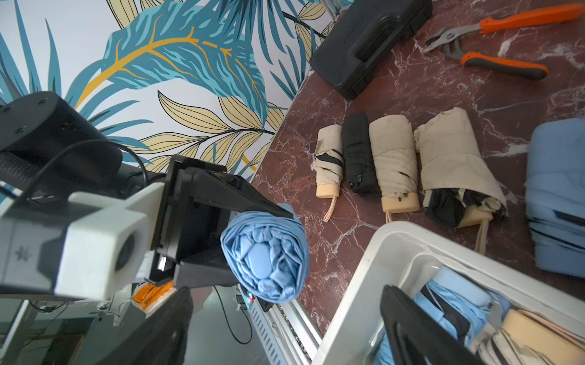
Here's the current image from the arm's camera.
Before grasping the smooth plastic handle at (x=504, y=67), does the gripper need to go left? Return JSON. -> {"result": false}
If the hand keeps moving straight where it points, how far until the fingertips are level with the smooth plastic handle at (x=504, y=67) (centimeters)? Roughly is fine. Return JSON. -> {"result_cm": 28}
